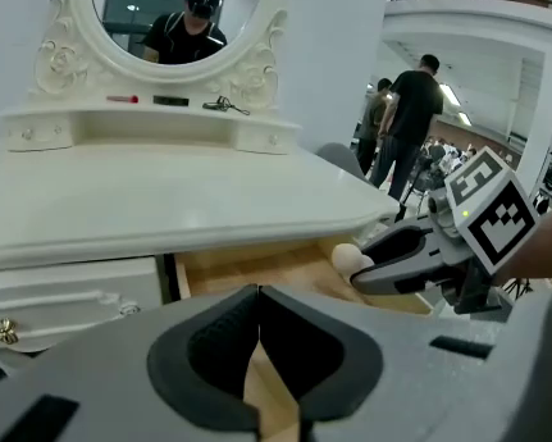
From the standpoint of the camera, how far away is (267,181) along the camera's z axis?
1.132 feet

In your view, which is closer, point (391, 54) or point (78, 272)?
point (78, 272)

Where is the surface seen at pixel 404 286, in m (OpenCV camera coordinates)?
(0.127, 0.067, 0.176)

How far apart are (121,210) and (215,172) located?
18.0cm

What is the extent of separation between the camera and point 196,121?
1.407 ft

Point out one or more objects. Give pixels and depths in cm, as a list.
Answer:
- small raised shelf (149,118): 36.9 cm

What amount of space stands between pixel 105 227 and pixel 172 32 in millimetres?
521

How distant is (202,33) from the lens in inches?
13.61

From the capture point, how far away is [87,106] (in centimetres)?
22.8

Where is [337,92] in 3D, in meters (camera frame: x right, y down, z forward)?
(0.258, -0.499, 0.659)

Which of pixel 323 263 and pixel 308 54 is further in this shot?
pixel 308 54

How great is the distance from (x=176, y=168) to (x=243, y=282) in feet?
0.750

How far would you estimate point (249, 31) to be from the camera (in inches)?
14.60

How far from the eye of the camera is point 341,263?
21.9 cm

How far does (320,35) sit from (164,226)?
745 millimetres

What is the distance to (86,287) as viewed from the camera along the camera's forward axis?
140 millimetres

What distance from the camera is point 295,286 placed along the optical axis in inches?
13.58

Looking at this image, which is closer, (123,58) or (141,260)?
(141,260)
